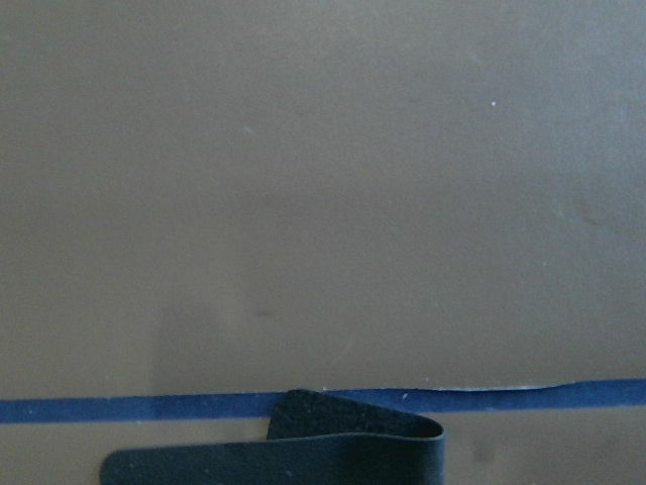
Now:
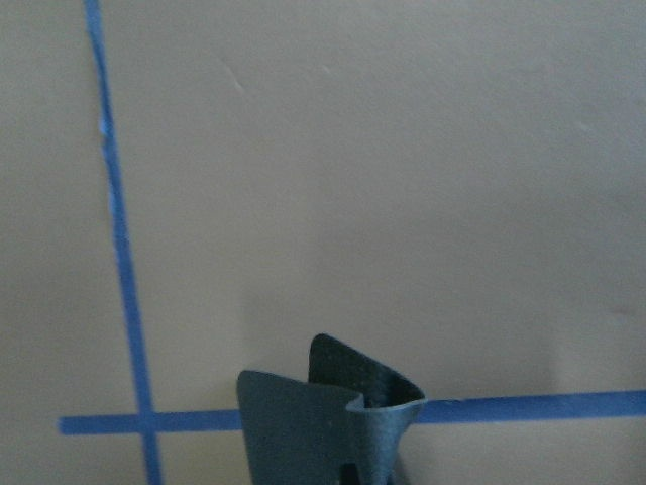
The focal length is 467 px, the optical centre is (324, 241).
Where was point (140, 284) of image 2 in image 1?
out of view
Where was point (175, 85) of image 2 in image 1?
out of view
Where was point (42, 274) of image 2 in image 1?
out of view
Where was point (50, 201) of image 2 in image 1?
out of view
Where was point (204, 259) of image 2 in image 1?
out of view
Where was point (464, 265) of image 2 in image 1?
[5, 161]
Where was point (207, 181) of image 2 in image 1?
out of view
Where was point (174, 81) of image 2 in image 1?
out of view
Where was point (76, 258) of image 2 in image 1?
out of view
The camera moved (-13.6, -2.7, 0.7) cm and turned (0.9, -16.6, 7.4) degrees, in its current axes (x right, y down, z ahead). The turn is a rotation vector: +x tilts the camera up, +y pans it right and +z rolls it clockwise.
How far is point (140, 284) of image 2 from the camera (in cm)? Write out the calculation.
Same point in image 1: out of view, so can't triangulate
Depth by eye: about 26.3 cm
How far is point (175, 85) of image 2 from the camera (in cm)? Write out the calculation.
Same point in image 1: out of view, so can't triangulate
Depth by eye: about 25.5 cm
